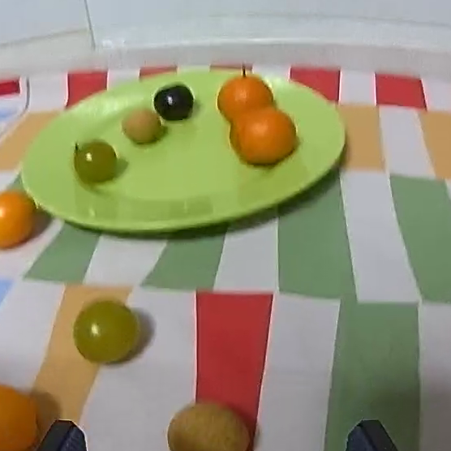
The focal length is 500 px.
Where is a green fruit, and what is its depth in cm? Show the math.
Location: (105, 330)
Edges: (73, 332), (139, 332)
Apparent size = 139 - 73 = 66 px
Real size ≈ 2.9 cm
Depth = focal length * real size / apparent size = 500 * 2.9 / 66 = 22.0 cm
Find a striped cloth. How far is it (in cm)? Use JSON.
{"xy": [412, 255], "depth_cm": 24.7}
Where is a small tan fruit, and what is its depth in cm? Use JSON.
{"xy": [208, 435], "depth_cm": 16.5}
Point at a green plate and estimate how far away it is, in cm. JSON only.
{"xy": [193, 212], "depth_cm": 26.0}
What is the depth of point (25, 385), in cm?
21.0
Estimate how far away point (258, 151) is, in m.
0.29
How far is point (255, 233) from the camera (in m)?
0.27
